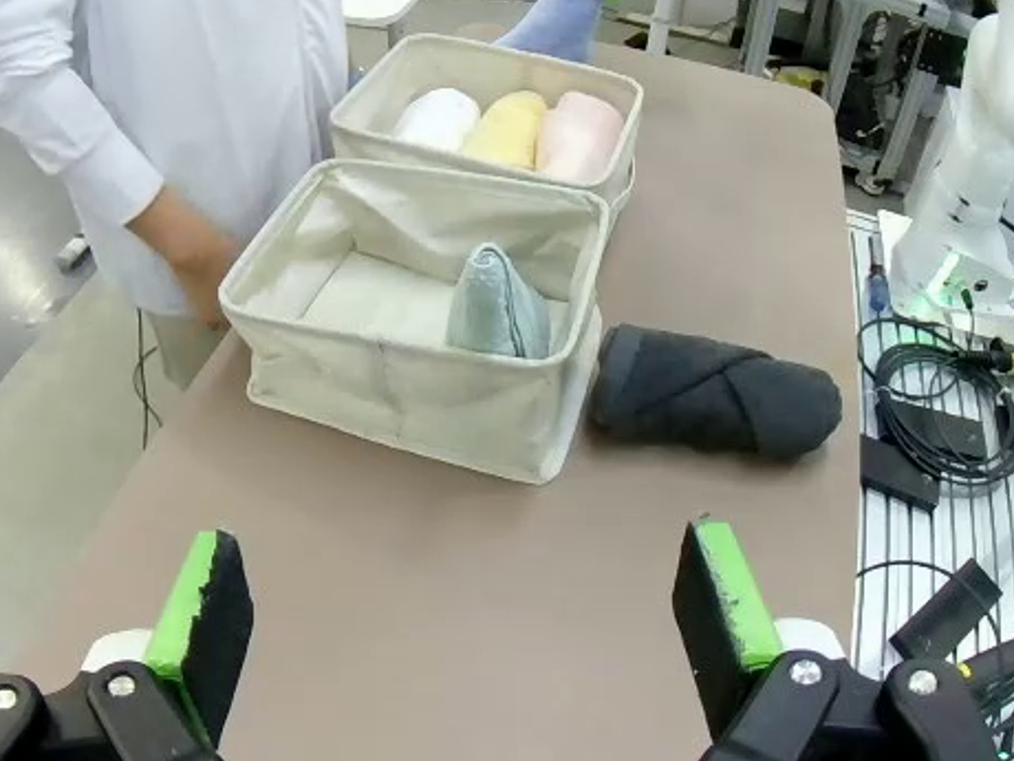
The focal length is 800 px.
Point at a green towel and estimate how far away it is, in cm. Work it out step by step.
Location: (497, 309)
Endpoints: (495, 353), (513, 264)
Size in the image = √((513 − 495)² + (353 − 264)²) = 91 px
Actual size ≈ 6.4 cm
Depth = focal length × actual size ÷ size in the image = 800 × 6.4 ÷ 91 = 56.3 cm
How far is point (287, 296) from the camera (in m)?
0.74
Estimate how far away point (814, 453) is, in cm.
65.0
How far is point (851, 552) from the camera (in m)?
0.58
